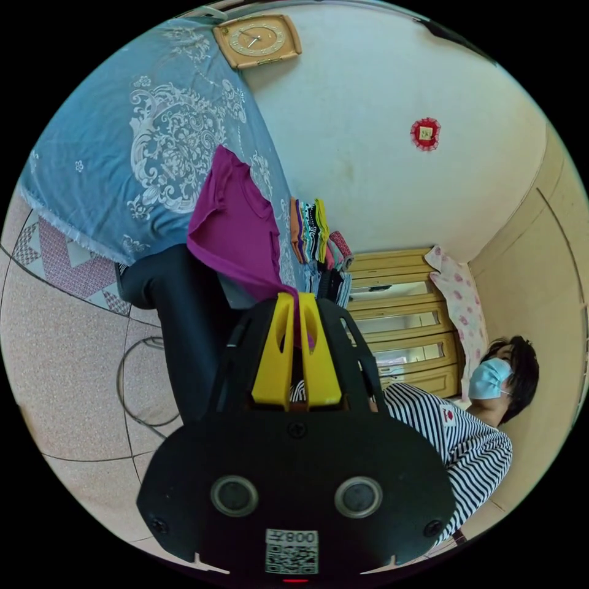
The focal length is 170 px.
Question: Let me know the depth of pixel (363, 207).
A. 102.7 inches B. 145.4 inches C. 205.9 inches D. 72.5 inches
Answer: D

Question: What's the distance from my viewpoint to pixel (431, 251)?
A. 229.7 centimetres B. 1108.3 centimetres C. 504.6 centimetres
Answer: A

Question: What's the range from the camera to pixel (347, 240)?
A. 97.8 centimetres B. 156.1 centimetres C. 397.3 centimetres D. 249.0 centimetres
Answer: D

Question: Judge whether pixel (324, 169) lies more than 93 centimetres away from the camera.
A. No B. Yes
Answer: B

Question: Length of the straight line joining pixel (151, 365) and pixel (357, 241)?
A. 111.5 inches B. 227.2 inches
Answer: A

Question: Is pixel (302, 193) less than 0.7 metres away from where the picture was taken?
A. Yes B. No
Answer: B

